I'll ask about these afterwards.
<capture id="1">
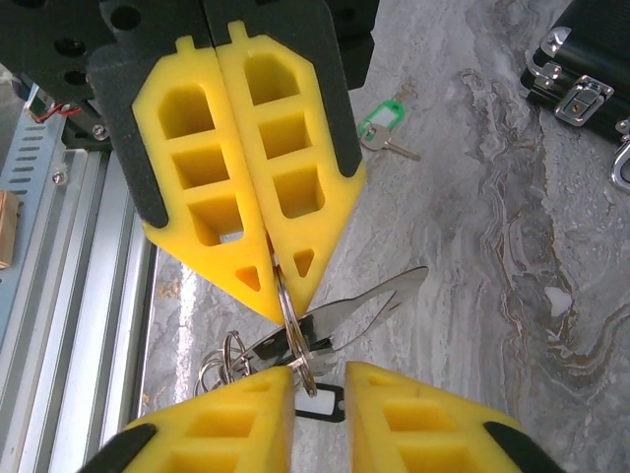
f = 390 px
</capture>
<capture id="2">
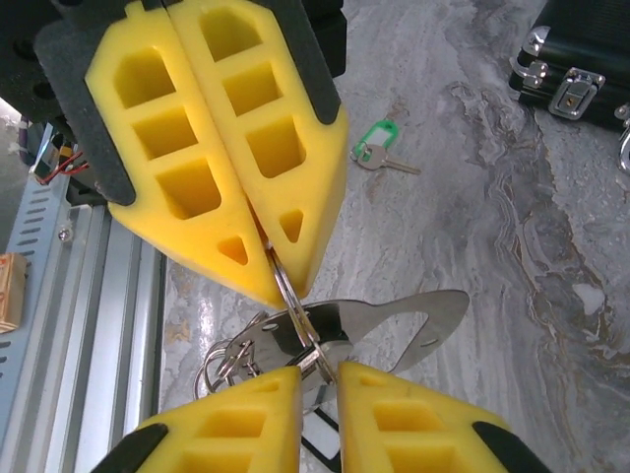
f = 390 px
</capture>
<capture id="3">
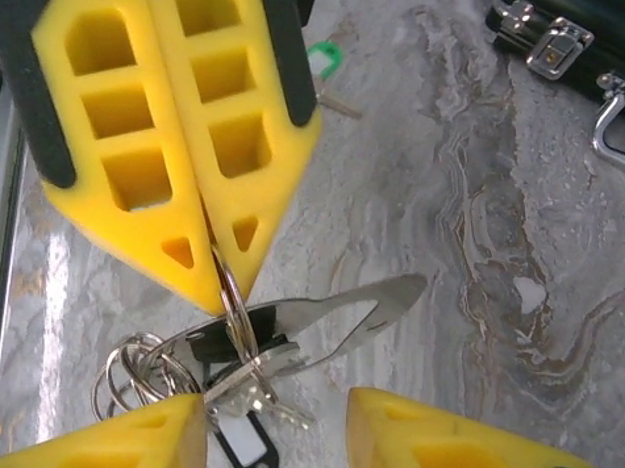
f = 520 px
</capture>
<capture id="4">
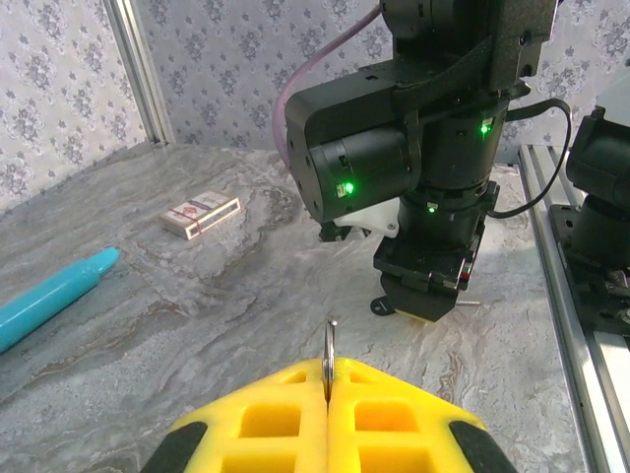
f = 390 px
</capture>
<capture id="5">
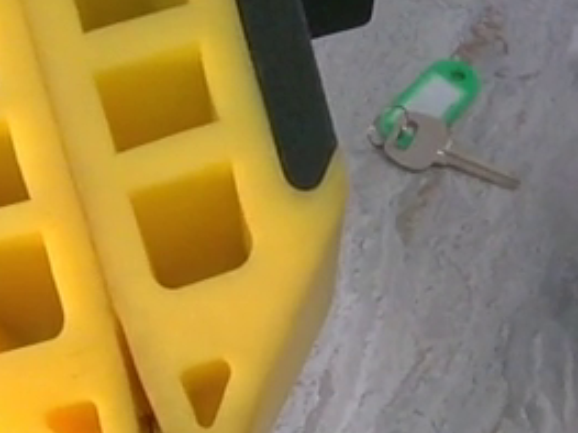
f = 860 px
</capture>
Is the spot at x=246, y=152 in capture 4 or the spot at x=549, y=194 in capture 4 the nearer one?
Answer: That's the spot at x=549, y=194 in capture 4.
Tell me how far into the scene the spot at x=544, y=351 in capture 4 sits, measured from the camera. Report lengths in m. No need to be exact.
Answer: It's 0.31 meters away.
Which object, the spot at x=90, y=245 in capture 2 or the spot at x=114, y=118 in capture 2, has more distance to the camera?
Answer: I think the spot at x=90, y=245 in capture 2.
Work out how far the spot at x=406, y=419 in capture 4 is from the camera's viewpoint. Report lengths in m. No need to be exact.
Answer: Its depth is about 0.07 meters.
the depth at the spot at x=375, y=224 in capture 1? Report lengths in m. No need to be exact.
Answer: 0.30 meters from the camera.
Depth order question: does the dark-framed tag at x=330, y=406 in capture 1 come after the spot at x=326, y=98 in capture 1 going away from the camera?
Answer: yes
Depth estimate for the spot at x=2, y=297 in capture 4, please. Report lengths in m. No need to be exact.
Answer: Looks like 0.41 meters.
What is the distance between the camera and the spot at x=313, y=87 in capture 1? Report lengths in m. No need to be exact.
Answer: 0.08 meters.
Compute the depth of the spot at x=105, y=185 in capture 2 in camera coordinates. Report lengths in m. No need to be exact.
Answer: The camera is 0.07 meters from the spot at x=105, y=185 in capture 2.
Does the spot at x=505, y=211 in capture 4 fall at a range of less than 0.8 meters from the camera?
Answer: yes
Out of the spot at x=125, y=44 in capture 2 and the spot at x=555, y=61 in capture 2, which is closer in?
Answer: That would be the spot at x=125, y=44 in capture 2.
